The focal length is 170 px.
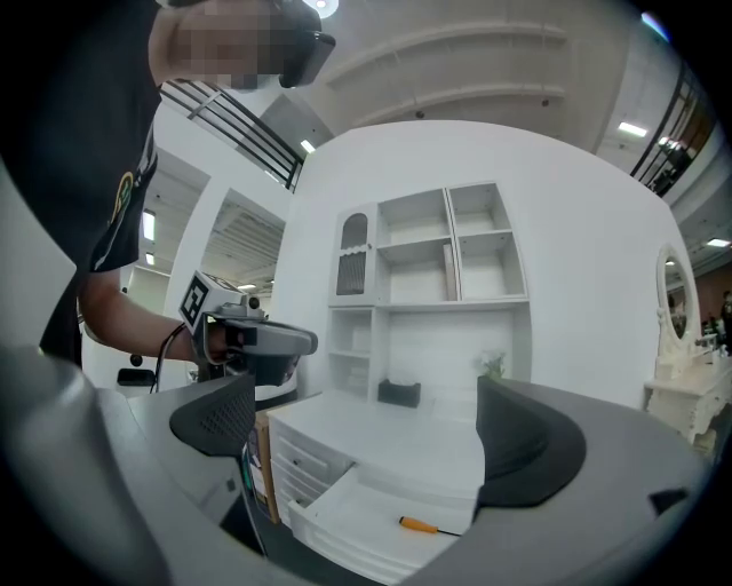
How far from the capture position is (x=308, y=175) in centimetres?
195.3

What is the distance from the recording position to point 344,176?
156.9 centimetres

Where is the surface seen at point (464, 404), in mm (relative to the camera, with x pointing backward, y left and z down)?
(-721, -507, 558)

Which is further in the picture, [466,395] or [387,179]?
[387,179]

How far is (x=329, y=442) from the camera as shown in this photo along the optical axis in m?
0.45

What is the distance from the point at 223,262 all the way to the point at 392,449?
4566 mm

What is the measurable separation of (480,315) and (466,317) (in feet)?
0.27

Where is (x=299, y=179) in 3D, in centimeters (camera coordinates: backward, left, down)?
(-205.3, 91.2, -160.1)

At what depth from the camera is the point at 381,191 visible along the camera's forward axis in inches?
51.01

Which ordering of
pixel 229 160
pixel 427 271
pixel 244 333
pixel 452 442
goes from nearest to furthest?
pixel 244 333, pixel 452 442, pixel 427 271, pixel 229 160

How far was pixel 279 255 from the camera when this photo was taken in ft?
5.79

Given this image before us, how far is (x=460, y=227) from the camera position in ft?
3.17

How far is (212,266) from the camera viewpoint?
3445 millimetres

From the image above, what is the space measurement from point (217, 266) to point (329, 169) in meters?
3.71

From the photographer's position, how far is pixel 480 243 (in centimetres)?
75.5

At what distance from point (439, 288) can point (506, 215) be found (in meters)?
0.53

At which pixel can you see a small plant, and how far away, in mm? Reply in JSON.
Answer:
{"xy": [493, 365], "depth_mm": 650}

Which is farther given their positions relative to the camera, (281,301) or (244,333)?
(281,301)

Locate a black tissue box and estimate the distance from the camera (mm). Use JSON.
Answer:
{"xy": [399, 394], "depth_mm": 796}

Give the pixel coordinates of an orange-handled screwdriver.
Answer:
[423,525]
